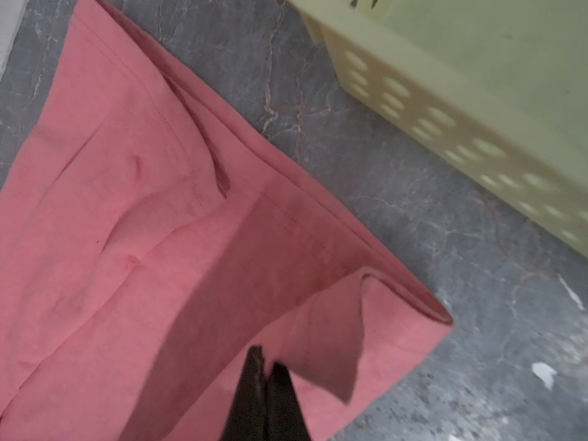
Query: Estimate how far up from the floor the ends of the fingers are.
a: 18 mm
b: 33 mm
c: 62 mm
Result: c: 62 mm
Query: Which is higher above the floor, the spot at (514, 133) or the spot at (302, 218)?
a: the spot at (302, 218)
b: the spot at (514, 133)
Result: b: the spot at (514, 133)
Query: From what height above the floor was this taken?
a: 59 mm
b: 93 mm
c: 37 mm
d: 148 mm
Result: d: 148 mm
